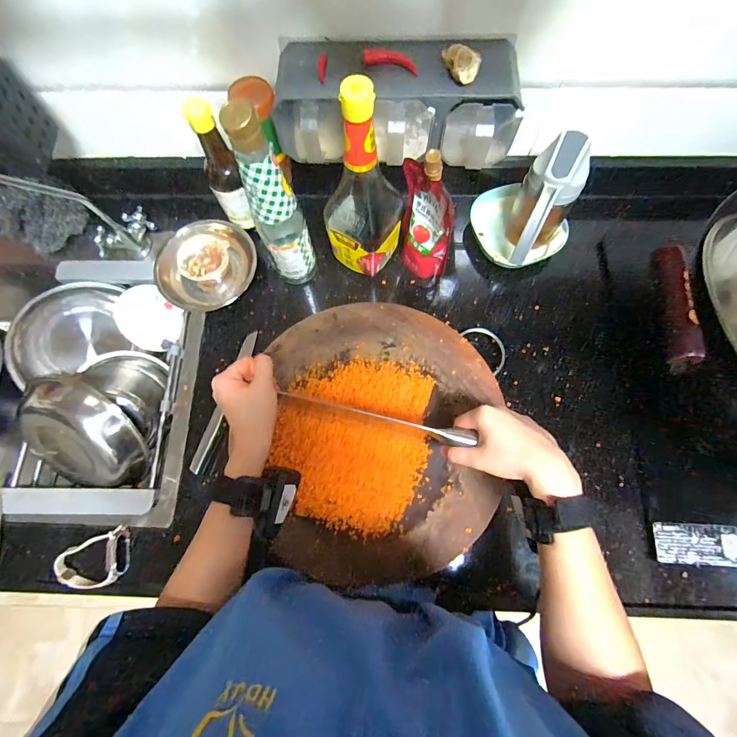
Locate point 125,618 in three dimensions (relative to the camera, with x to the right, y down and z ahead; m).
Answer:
(-0.185, 0.190, 0.287)

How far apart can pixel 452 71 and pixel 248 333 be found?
1.305 ft

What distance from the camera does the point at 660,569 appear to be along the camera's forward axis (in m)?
0.447

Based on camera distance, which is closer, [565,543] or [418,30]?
[565,543]

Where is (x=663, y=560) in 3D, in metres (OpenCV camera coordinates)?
(0.349, 0.228, 0.447)

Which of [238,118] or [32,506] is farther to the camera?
[32,506]

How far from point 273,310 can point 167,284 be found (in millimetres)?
161

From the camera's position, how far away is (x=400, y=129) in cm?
39.8

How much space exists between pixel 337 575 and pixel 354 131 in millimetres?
465

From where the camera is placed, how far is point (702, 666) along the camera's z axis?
1109mm

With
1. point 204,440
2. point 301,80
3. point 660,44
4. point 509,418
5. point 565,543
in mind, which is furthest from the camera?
point 660,44

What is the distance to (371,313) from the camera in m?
0.508

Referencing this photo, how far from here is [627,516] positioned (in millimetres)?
473

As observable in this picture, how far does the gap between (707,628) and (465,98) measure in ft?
5.246

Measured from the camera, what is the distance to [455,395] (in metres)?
0.480

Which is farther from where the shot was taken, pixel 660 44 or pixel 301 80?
pixel 660 44

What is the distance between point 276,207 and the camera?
0.420 meters

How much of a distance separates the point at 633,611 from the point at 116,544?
628mm

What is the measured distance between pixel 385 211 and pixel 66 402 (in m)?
0.470

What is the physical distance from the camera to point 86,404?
484mm

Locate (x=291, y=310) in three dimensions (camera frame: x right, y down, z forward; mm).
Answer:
(-118, -89, 578)

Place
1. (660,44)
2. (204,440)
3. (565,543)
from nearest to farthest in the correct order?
(565,543)
(204,440)
(660,44)

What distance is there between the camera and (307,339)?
501 mm
